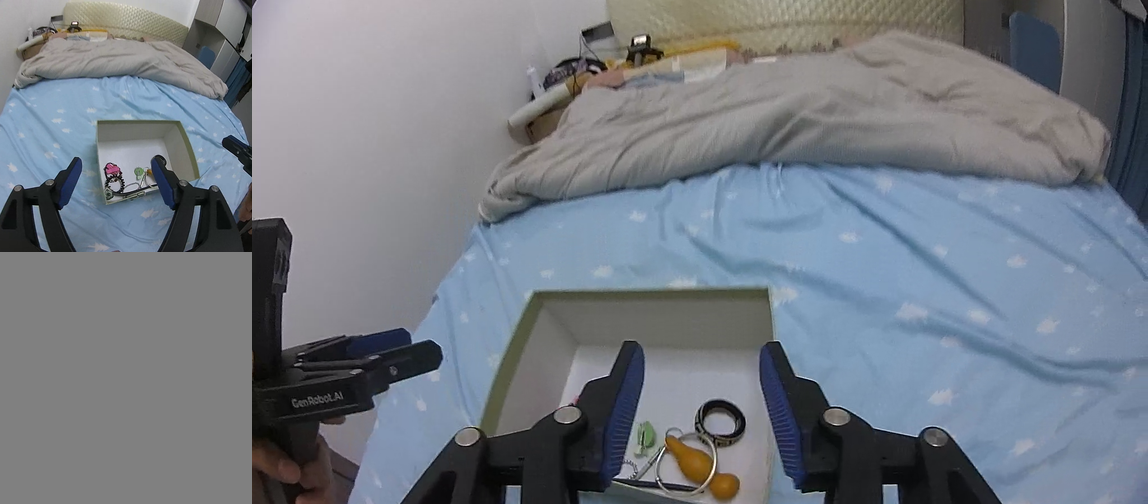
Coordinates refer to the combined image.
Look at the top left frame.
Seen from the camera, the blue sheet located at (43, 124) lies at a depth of 12.8 in.
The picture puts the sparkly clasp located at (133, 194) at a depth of 7.5 in.
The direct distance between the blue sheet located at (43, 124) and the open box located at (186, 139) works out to 17.3 in.
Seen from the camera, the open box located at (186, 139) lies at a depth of 12.0 in.
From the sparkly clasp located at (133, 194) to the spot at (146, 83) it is 21.7 in.
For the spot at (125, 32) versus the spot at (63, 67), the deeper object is the spot at (125, 32).
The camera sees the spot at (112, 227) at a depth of 8.4 in.
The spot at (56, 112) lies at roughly 14.8 in from the camera.
